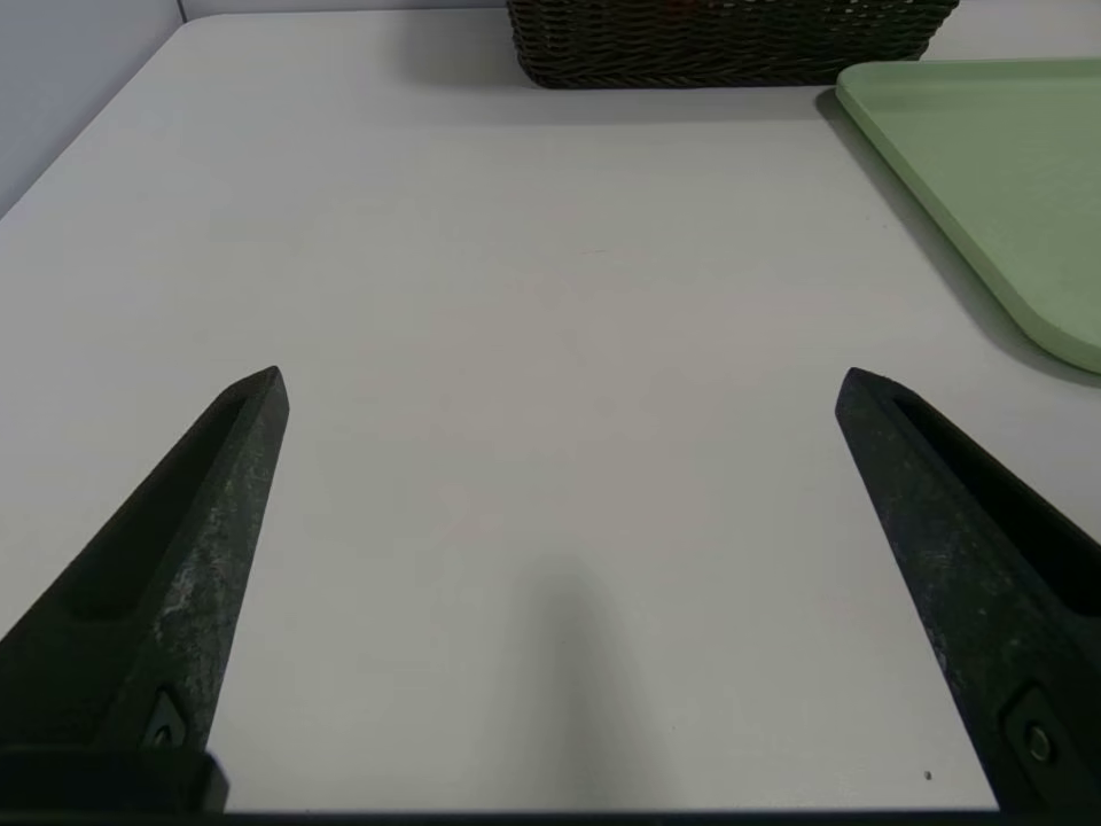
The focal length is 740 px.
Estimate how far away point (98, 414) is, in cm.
25.8
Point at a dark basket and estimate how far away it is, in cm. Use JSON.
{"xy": [733, 47], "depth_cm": 41.1}
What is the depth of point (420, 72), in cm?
45.9
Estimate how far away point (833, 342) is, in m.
0.271
